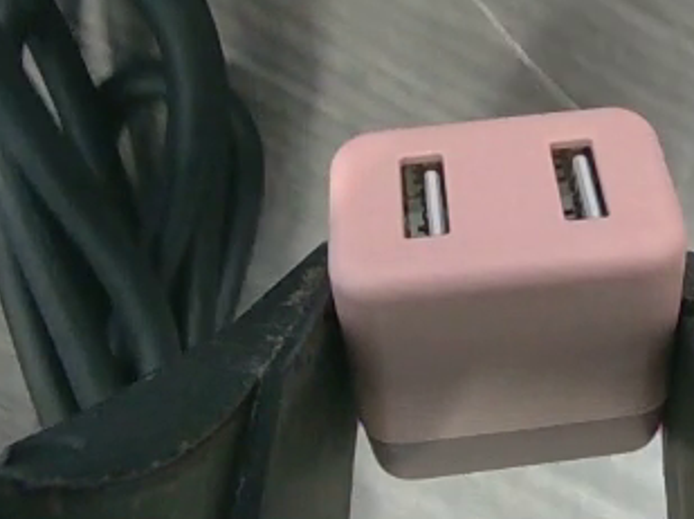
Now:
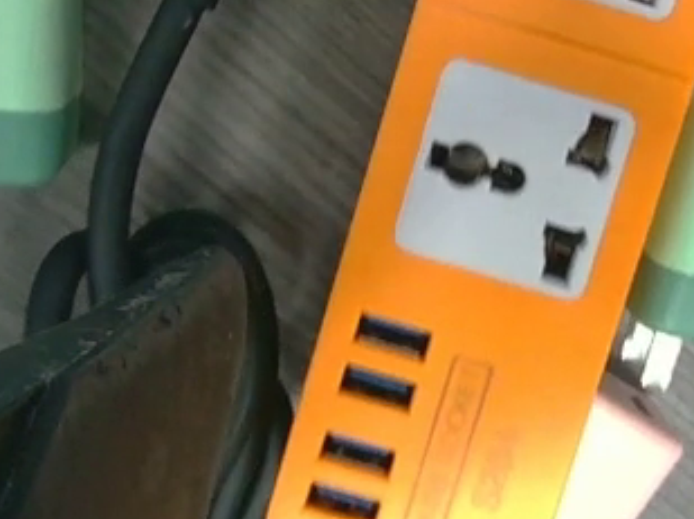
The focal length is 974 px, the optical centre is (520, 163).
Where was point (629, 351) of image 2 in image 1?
out of view
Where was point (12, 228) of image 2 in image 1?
out of view
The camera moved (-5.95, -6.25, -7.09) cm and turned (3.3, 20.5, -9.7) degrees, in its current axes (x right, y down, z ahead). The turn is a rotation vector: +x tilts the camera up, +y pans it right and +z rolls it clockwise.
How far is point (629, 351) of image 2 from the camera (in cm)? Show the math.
Match in image 1: out of view, so can't triangulate
Depth by eye: about 21.3 cm
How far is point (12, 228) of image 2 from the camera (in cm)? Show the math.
Match in image 1: out of view, so can't triangulate
Depth by eye: about 18.9 cm
